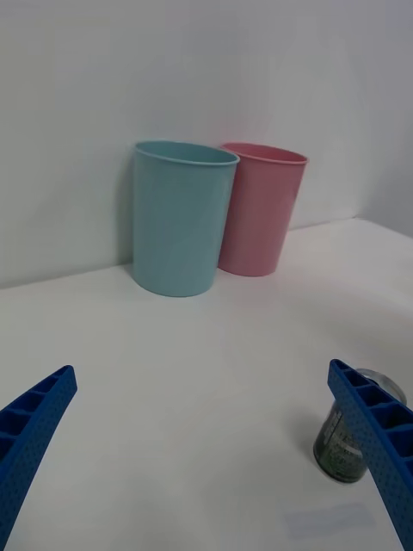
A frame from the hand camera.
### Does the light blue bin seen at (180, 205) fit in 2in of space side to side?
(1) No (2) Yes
1

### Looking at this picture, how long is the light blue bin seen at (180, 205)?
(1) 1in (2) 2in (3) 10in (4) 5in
3

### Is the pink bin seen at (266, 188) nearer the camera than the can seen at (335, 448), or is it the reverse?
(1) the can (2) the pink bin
1

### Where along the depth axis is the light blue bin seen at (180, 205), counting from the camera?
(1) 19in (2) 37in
1

